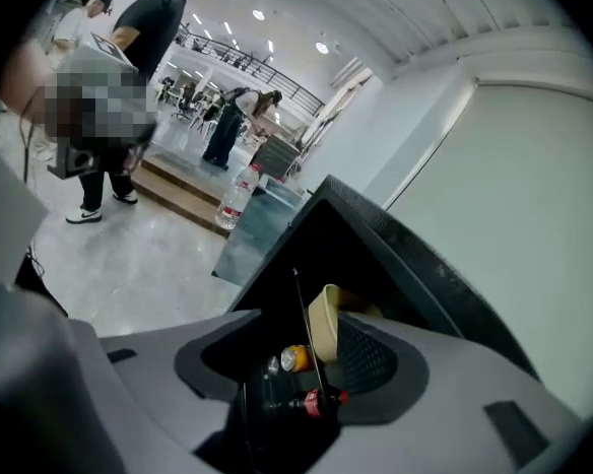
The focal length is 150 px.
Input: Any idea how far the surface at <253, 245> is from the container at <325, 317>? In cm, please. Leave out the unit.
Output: 91.3
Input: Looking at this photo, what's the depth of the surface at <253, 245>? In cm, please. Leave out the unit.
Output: 102.8
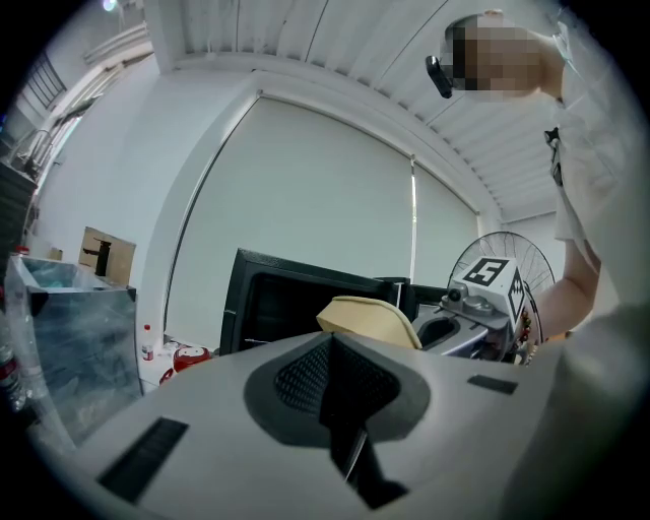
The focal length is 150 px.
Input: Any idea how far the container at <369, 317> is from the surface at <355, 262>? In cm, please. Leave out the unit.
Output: 93.5
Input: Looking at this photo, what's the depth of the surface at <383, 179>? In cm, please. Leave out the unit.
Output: 124.8
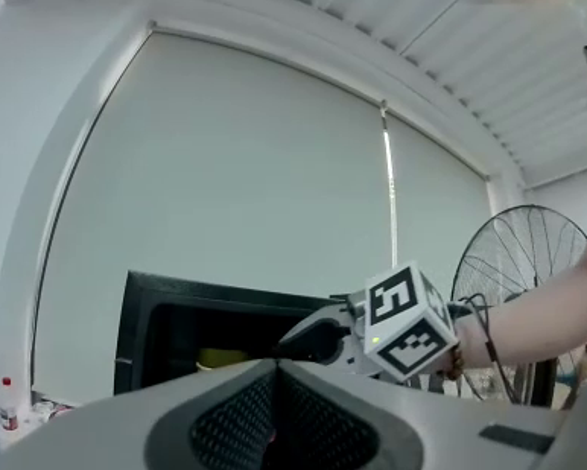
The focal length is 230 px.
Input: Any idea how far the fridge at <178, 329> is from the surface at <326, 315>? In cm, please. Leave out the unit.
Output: 24.6
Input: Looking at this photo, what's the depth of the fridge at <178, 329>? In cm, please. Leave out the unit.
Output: 33.6
